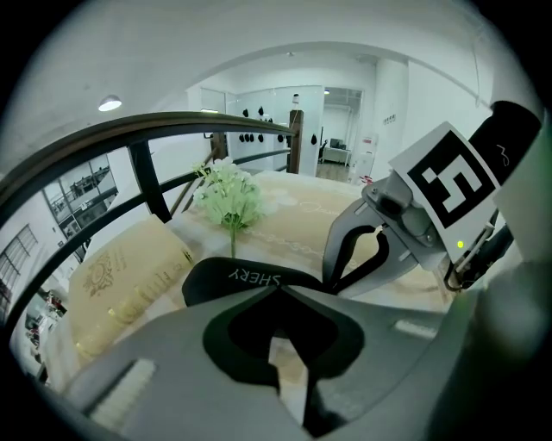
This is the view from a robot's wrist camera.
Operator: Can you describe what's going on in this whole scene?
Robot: Gripper jaws fill the foreground, and another gripper with a square black-and-white marker reaches in from the right. Between them is a cloth-covered surface holding a dark glasses case, a bunch of flowers and a cream-coloured item with gold decoration. A dark railing runs behind it, with a bright white room beyond.
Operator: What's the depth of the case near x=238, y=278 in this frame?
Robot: Approximately 11.5 cm.
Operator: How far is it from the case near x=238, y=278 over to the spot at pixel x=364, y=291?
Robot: Approximately 12.8 cm.
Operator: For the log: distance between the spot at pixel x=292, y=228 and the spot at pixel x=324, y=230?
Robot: Approximately 6.6 cm.
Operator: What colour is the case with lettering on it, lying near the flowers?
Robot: The case is black.
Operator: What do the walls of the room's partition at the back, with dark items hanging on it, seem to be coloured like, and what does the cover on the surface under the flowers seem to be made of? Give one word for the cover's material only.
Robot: Fabric
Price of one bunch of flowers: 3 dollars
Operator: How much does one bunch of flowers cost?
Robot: 3 dollars
